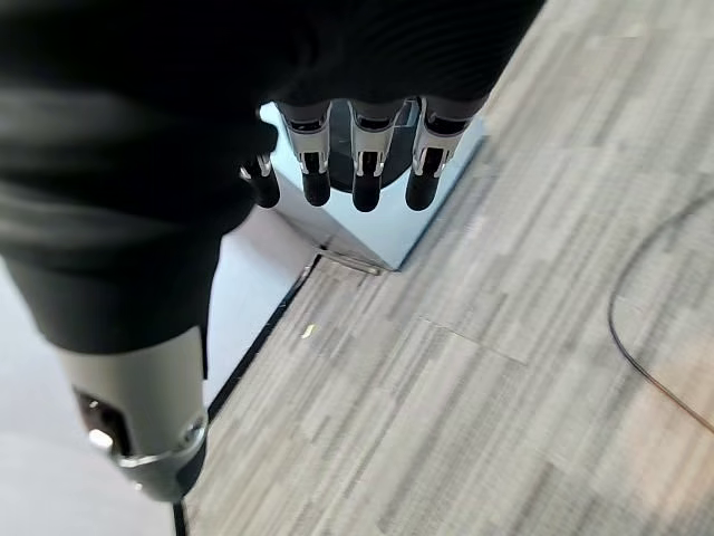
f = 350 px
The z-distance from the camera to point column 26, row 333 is 108.4 centimeters.
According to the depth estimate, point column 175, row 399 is 6.6 centimeters from the camera.
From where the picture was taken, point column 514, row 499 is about 59.5 centimeters away.
